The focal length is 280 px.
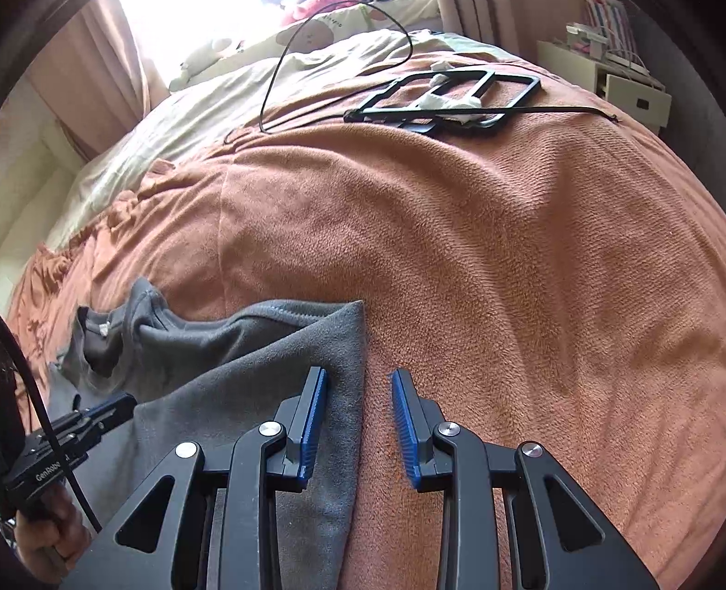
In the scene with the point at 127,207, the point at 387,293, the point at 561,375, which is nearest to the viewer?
the point at 561,375

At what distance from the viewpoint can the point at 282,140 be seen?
0.226 meters

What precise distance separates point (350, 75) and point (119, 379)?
0.529 m

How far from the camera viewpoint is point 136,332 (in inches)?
6.36

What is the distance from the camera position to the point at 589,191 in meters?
0.106

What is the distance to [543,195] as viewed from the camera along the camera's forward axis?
11.4 centimetres

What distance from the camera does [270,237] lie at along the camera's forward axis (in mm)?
169

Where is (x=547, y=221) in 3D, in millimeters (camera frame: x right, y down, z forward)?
(88, -36, 112)

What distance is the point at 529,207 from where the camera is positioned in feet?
0.373

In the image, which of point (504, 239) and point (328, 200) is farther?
point (328, 200)

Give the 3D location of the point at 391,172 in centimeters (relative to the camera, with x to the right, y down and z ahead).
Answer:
(1.8, -7.4, 16.1)

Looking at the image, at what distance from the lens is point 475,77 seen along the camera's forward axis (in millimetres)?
190

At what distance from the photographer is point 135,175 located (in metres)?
0.428

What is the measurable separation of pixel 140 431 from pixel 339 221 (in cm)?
20.0

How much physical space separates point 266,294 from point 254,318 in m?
0.024

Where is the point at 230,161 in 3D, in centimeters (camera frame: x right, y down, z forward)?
(-13.4, -13.8, 24.7)

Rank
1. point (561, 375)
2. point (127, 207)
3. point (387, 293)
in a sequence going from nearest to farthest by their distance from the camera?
point (561, 375) < point (387, 293) < point (127, 207)

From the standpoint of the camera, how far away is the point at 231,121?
1.438 ft

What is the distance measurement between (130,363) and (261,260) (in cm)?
14.2

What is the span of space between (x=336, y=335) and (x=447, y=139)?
0.148m

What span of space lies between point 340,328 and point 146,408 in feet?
0.518

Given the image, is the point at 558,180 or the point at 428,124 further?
the point at 428,124

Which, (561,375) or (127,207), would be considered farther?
(127,207)
